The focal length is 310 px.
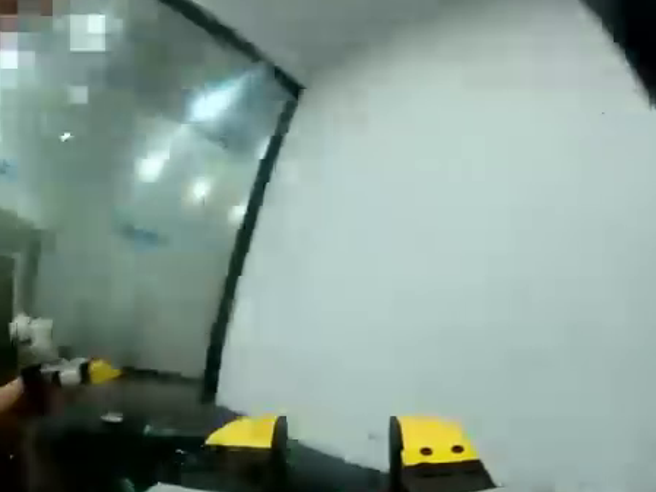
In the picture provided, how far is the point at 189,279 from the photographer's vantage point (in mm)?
1089

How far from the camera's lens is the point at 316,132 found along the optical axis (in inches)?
49.89

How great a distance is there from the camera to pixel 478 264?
0.633m

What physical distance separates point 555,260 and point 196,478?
68.5 centimetres

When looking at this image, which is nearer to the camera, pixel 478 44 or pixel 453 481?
pixel 453 481

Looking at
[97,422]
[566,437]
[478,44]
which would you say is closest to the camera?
[566,437]

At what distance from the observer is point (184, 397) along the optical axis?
0.958 m

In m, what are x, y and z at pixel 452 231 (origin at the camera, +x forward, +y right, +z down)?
(0.706, 0.298, -0.040)

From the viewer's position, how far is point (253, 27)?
1219mm

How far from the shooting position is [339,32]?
126.0 centimetres

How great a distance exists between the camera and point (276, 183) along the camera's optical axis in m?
1.306

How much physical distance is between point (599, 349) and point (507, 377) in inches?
8.08

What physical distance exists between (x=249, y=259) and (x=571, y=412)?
1.166 m

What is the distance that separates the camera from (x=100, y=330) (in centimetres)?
79.9

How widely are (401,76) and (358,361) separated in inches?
40.48

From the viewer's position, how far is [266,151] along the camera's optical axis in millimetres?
1404

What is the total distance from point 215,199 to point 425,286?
896mm

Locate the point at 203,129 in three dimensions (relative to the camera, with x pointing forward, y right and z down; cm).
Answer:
(115.6, -51.6, -49.5)

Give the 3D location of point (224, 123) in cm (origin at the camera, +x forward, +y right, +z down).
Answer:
(123.2, -45.3, -54.4)

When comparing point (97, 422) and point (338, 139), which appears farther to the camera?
point (338, 139)

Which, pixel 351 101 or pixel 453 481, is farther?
pixel 351 101

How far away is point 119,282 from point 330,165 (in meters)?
0.857

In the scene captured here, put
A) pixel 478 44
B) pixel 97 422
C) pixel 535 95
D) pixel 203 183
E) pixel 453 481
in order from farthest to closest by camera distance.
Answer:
1. pixel 203 183
2. pixel 478 44
3. pixel 535 95
4. pixel 97 422
5. pixel 453 481
